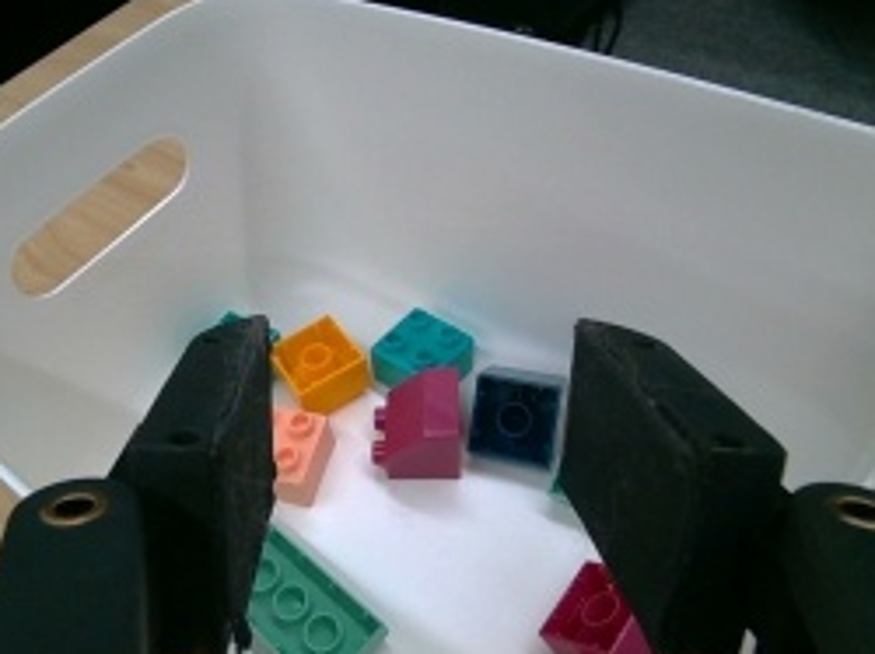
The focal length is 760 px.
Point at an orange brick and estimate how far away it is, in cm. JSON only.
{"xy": [320, 361], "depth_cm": 32.3}
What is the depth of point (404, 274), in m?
0.34
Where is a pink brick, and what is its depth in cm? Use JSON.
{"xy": [299, 449], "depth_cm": 29.1}
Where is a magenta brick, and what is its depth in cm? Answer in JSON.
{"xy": [421, 421], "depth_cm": 28.1}
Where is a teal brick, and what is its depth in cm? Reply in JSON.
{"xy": [421, 344], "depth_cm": 31.5}
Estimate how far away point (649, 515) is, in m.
0.08
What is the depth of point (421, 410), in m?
0.28
